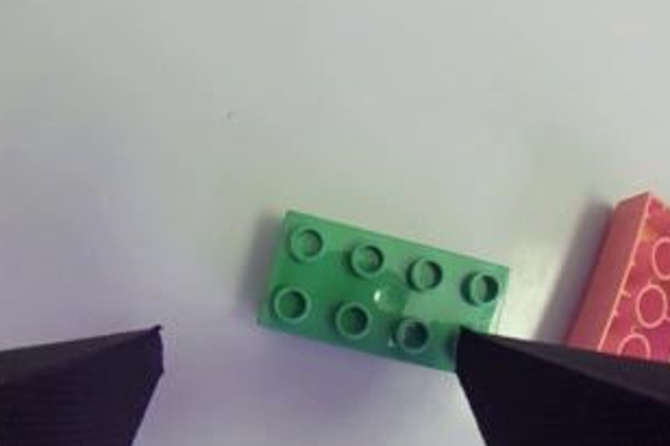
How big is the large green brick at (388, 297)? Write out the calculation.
Actual size ~ 6.0 cm
Opposite edges: (272, 267), (489, 324)
Size in pixels = sqrt((489 - 272)**2 + (324 - 267)**2) = 224 px
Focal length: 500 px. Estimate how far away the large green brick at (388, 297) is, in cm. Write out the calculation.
Distance from the camera = focal length * actual size / size in pixels = 500 * 6.0 / 224 = 13.4 cm
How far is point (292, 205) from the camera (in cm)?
14.9
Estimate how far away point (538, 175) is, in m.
0.151
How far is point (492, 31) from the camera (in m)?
0.159
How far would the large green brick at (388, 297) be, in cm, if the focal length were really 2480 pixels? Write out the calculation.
Distance from the camera = focal length * actual size / size in pixels = 2480 * 6.0 / 224 = 66.4 cm
